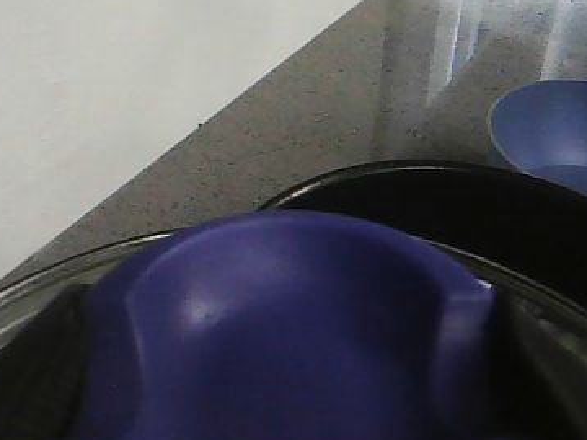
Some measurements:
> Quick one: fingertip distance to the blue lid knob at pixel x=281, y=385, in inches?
Distance is 0.9 inches.
